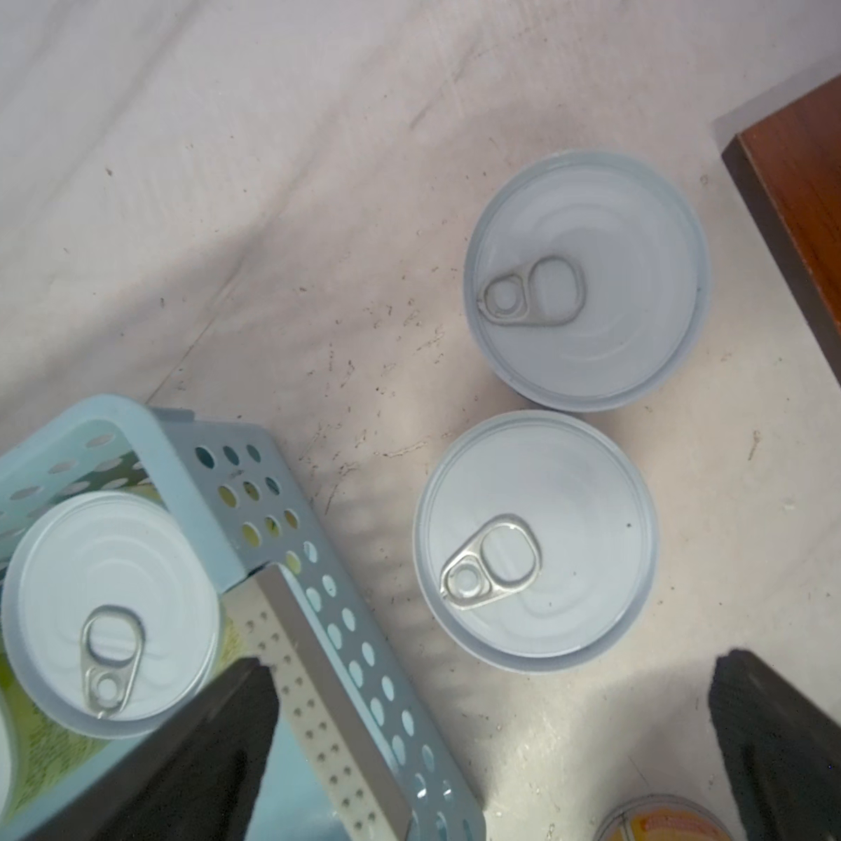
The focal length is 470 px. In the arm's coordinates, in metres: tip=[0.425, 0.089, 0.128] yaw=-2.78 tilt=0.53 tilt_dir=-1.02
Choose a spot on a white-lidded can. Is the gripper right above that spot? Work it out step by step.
White-lidded can: at (111, 603)
Where the gripper would land: (509, 594)
Offset right in the image ~ -0.131 m
Offset up in the image ~ -0.006 m
Image right, in the arm's axes = (cos(yaw), sin(yaw)) = (cos(-2.78), sin(-2.78)) = (-0.935, -0.354)
Image up, in the arm's axes = (-sin(yaw), cos(yaw)) = (0.354, -0.935)
Move = offset right * image right + offset up * image up = -0.131 * (-0.935, -0.354) + (-0.006) * (0.354, -0.935) = (0.120, 0.052) m
Target = tip + move = (0.425, 0.089) + (0.120, 0.052) = (0.545, 0.141) m
Length of the move = sqrt(0.120**2 + 0.052**2) = 0.131 m
Lined up (within 0.02 m)? 0.131 >= 0.02, so no
